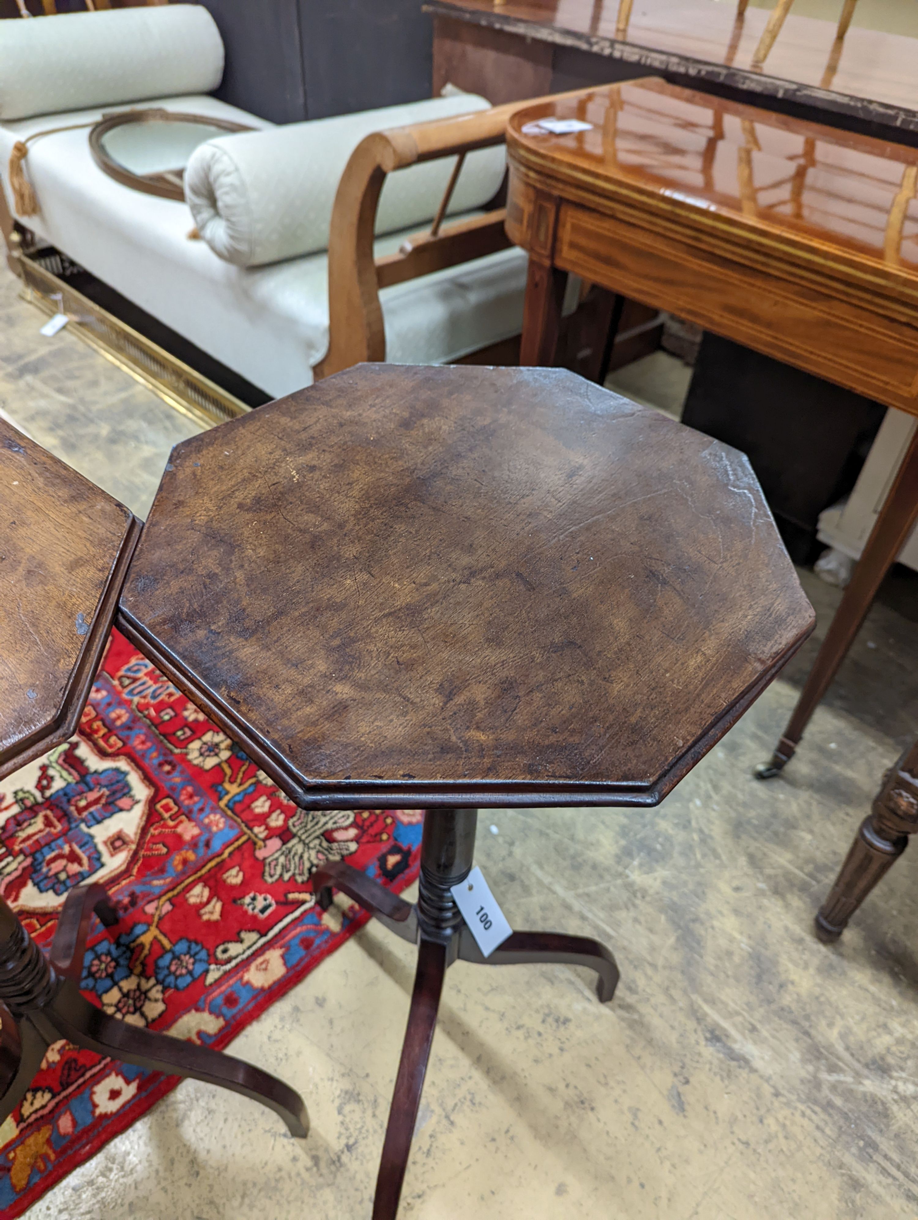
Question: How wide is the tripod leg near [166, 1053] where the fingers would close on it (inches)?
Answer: 1.4

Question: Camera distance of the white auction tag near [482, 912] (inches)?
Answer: 39.7

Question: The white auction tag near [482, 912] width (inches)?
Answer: 1.4

